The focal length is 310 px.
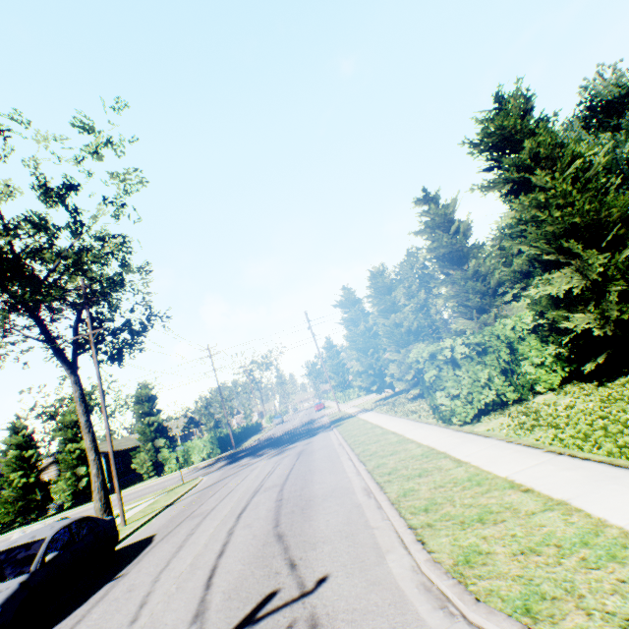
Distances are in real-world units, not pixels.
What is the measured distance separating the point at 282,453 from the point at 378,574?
1578 centimetres

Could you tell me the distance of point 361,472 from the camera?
9.02m

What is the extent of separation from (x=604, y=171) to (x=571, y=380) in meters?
53.5

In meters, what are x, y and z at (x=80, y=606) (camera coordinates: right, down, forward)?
(-5.05, 6.29, 6.77)

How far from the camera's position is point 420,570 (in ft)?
13.3

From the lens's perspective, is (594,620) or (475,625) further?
(475,625)

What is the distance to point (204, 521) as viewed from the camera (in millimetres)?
10008

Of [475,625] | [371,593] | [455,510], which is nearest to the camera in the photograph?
[475,625]

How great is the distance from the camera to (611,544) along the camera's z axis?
320 cm

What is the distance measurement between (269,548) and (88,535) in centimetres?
588

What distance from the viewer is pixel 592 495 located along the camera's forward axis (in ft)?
13.5

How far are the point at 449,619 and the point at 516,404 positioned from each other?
9.04 metres

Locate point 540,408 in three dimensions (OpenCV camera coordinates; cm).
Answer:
(658, 274, 917)

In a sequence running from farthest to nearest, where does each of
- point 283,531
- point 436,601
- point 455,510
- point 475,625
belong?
point 283,531 > point 455,510 > point 436,601 > point 475,625

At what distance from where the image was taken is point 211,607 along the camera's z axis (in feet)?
16.0

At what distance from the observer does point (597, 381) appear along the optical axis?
31.1 feet

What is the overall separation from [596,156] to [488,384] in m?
59.7

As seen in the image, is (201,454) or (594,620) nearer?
(594,620)

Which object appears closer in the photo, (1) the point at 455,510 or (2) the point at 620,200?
(1) the point at 455,510

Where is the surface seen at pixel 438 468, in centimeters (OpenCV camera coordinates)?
(279, 345, 705)

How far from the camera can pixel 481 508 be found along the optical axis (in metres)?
4.76

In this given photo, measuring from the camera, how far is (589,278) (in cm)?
860

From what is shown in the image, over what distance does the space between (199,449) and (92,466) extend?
56.7 feet
